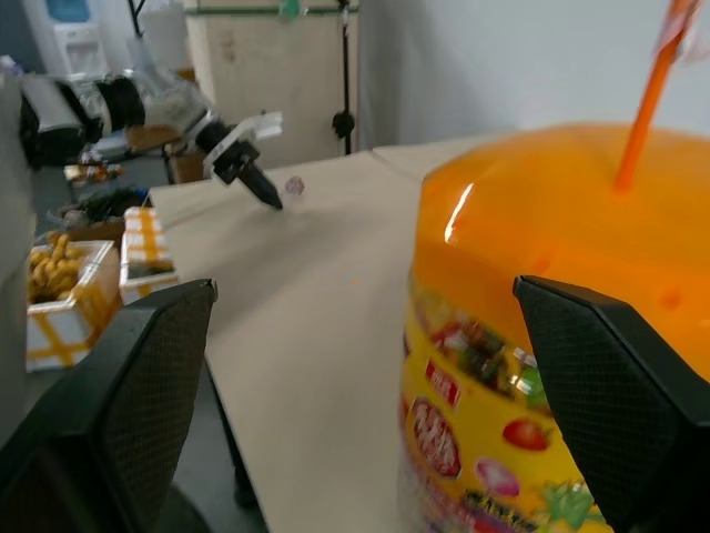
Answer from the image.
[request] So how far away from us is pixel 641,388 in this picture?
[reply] 6.2 centimeters
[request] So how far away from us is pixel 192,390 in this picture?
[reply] 8.5 centimeters
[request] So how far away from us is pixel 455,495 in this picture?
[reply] 16.4 centimeters
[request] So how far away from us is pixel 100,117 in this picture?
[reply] 42.2 centimeters
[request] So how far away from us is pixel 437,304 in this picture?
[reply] 14.4 centimeters
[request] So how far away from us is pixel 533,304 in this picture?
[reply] 9.8 centimeters
